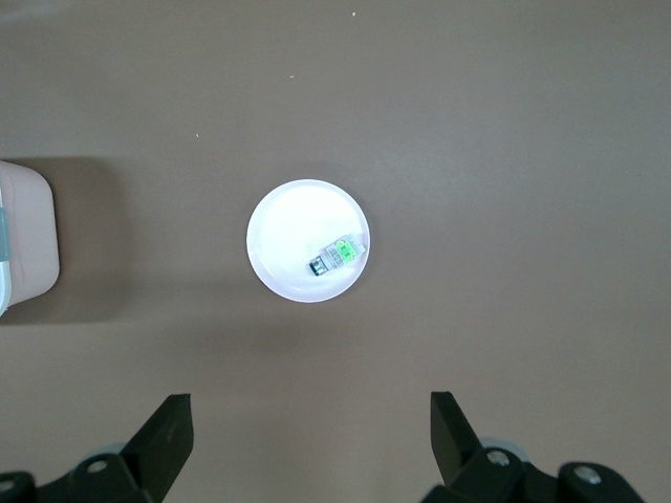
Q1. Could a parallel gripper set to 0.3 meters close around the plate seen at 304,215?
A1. Yes.

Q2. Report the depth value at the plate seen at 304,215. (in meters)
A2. 0.613 meters.

